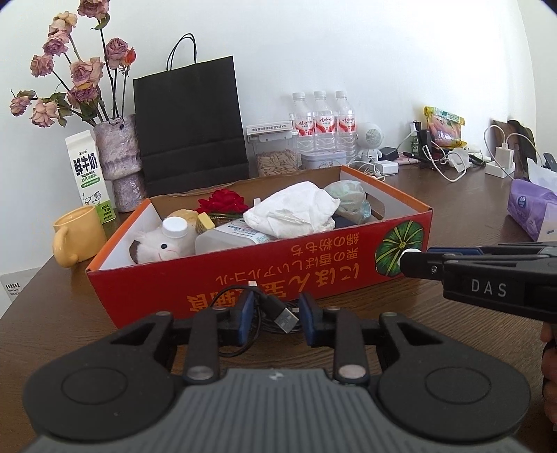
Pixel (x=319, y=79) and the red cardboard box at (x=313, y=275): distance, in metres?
0.640 metres.
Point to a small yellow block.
No small yellow block visible.
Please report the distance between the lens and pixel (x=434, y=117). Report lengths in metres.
0.705 metres.
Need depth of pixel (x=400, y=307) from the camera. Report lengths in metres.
0.210 metres.
